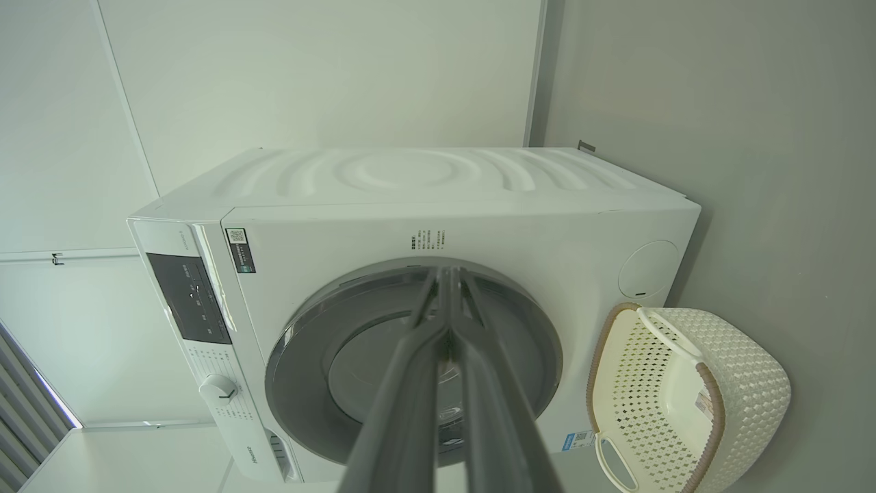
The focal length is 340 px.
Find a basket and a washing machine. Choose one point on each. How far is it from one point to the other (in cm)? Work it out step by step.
Basket: at (688, 387), depth ≈ 55.9 cm
Washing machine: at (293, 245), depth ≈ 41.6 cm
Difference in the image plane ≈ 65.2 cm
Depth difference = 55.9 - 41.6 = 14.3 cm
Distance = sqrt(difference in the image plane^2 + depth difference^2) = sqrt(65.2^2 + 14.3^2) = 66.7 cm
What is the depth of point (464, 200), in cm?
47.9
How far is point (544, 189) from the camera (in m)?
0.539
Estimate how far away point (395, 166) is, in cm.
62.1
